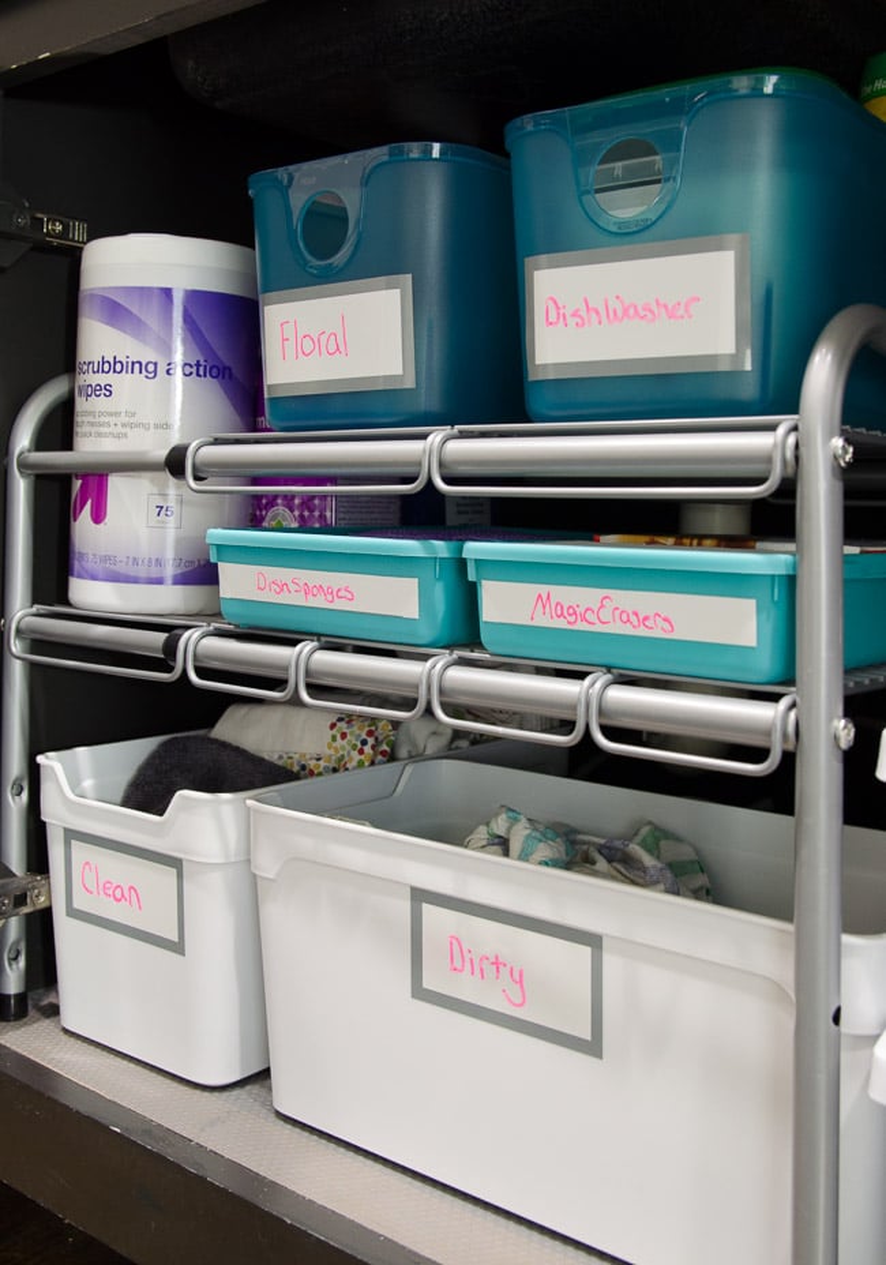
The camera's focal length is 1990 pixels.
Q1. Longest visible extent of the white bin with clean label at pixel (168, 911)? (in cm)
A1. 28.5 cm

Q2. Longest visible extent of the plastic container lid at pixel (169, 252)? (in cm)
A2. 9.9 cm

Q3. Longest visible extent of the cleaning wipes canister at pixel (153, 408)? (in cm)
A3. 22.0 cm

